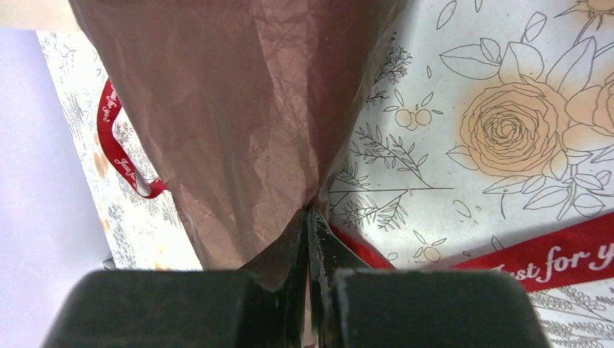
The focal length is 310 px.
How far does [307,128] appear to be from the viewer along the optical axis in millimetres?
156

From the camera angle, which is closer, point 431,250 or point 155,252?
point 431,250

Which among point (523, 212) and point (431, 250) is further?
point (431, 250)

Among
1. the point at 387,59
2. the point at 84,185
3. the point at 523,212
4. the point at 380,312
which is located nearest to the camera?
the point at 380,312

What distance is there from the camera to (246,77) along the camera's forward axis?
0.541ft

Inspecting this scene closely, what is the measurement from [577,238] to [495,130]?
54 millimetres

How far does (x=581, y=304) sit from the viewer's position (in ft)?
0.44

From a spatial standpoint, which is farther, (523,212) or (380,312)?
(523,212)

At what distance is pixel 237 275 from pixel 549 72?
0.465 ft

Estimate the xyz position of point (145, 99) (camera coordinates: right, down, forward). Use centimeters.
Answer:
(-10.4, -4.9, 19.7)

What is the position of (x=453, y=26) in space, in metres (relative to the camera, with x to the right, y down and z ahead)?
(0.063, -0.066, 0.136)

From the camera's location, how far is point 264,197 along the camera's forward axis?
192 mm

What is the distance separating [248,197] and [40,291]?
742mm

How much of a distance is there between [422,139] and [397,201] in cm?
3.9

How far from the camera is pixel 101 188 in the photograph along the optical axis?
0.57 meters

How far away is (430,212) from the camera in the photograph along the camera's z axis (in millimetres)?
167

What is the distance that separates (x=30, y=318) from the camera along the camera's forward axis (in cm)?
64.8

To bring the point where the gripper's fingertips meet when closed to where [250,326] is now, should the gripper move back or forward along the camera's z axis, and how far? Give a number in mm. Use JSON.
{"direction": "back", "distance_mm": 115}

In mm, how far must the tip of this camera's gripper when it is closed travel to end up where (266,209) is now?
53

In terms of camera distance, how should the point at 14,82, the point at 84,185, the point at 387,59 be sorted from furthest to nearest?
the point at 84,185
the point at 14,82
the point at 387,59

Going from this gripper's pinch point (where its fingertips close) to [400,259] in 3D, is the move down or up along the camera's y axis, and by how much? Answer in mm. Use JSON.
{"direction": "down", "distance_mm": 31}

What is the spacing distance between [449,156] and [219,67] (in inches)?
5.07

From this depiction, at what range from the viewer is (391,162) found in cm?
17.5

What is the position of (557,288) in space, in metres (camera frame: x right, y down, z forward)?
(0.111, 0.050, 0.138)

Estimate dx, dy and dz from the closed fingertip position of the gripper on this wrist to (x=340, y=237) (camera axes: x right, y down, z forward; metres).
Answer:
(0.022, 0.023, 0.066)

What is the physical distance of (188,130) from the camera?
19.7 cm

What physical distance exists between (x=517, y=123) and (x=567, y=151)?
21mm
